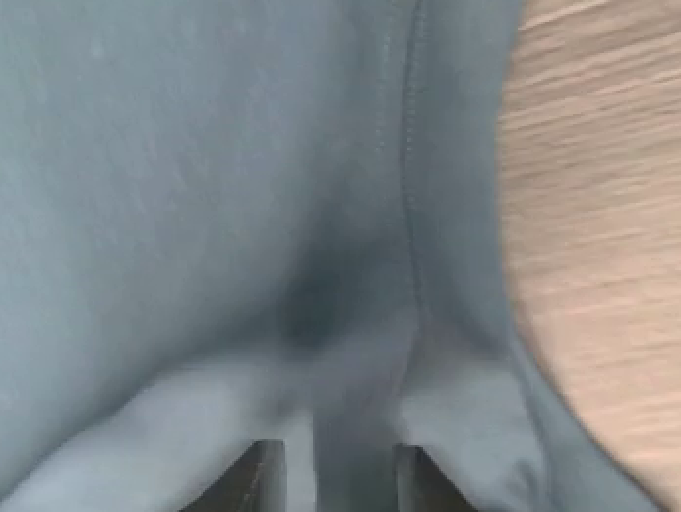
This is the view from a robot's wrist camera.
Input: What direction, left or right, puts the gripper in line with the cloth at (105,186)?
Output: That's left.
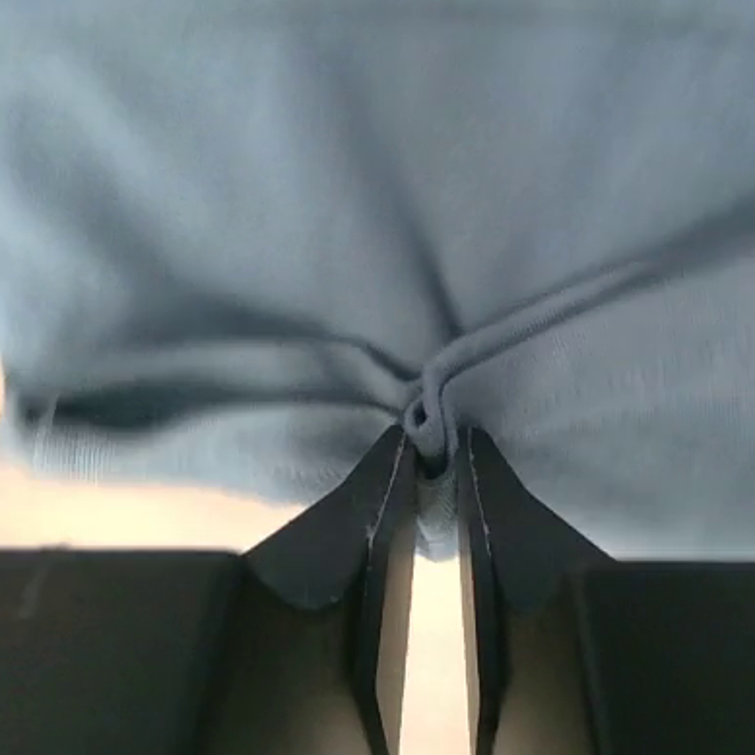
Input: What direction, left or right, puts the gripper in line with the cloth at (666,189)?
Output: That's right.
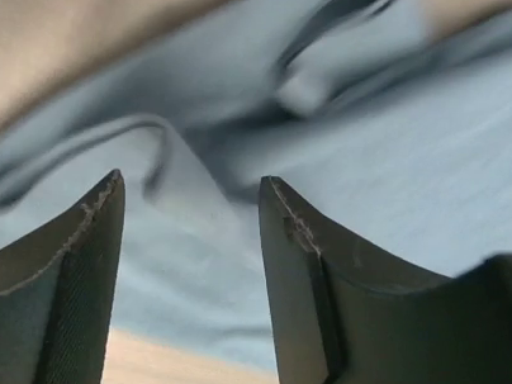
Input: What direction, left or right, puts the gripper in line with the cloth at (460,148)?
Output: That's right.
